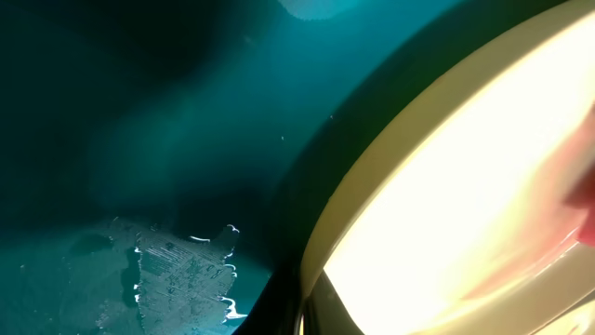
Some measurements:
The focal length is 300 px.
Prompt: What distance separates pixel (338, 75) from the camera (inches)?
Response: 2.6 inches

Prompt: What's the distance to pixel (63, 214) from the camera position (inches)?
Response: 2.5 inches

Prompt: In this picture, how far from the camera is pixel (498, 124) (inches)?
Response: 3.4 inches

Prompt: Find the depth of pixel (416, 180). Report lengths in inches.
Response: 3.4 inches

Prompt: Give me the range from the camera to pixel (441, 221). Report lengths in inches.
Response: 4.1 inches

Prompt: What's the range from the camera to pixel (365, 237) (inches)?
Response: 3.7 inches

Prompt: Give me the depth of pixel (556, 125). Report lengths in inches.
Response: 3.9 inches

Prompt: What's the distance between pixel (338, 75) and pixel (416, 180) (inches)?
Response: 1.6 inches

